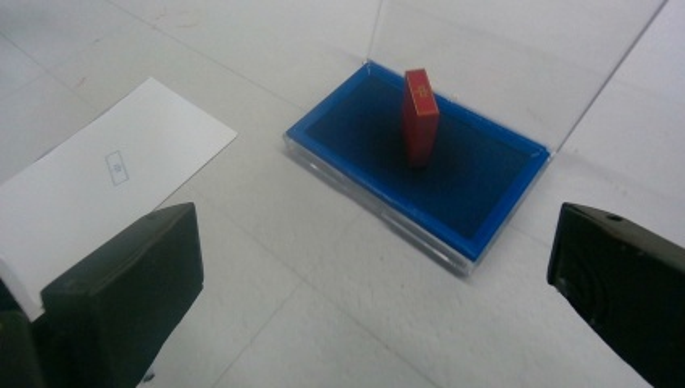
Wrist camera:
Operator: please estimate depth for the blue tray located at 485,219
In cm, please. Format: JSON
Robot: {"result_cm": 17.8}
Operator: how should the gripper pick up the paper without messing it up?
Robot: pinch it gently by an edge so it doesn't crease or smudge the printed mark.
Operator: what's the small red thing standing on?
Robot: it's standing on the blue ink pad in the clear case.
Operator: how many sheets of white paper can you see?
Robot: just one
